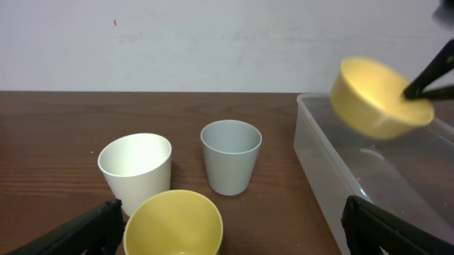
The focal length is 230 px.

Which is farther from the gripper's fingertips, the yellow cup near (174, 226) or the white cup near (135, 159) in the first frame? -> The white cup.
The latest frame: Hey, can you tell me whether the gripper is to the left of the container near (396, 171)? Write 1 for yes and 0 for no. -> 1
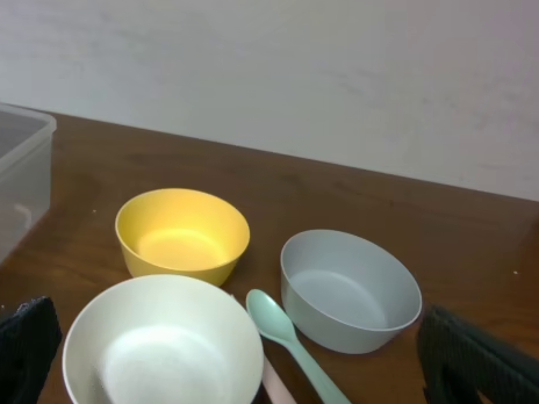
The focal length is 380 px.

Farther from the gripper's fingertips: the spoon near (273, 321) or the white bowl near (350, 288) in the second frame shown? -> The white bowl.
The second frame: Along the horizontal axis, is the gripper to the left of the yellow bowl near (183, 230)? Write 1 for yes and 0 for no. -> 0
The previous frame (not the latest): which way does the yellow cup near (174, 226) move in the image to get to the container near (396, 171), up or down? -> Up.
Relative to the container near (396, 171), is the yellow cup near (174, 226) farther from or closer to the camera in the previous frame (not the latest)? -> Closer.
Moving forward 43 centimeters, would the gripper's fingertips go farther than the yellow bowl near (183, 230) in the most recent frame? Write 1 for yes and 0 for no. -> 1
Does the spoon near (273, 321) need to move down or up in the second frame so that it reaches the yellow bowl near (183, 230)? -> Up.
